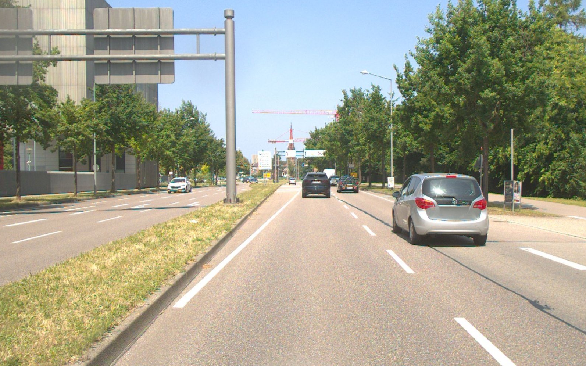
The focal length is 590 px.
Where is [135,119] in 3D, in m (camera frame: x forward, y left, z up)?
(55.80, 14.63, 5.68)

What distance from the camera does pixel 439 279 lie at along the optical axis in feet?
28.9

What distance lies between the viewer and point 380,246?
12910 millimetres

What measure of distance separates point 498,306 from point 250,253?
5.60 m

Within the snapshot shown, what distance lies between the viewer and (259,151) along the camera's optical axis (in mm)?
70610

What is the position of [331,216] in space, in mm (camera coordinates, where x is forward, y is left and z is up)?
(21841, -1430, -1170)

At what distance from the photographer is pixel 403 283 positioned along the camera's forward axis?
8613 mm

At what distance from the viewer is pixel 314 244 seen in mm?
13275

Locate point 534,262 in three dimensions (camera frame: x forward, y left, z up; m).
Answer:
(10.60, -4.35, -1.38)

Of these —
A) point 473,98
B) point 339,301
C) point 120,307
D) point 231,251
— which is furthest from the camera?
point 473,98

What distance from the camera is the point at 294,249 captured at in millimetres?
12418

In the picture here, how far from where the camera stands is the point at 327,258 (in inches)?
433

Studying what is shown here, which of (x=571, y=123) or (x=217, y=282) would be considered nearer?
(x=217, y=282)

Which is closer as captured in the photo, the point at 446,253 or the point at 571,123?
the point at 446,253

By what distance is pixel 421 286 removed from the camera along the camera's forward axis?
8418mm

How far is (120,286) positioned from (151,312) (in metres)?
1.23

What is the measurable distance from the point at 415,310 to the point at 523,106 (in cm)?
2233

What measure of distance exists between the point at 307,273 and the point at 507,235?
8144mm

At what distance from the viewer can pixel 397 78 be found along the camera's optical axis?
36.7m

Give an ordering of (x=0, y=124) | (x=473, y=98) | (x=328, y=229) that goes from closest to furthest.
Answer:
(x=328, y=229)
(x=473, y=98)
(x=0, y=124)

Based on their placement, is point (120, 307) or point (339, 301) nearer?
point (120, 307)

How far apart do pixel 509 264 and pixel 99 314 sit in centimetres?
752

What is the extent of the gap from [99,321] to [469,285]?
5208 millimetres
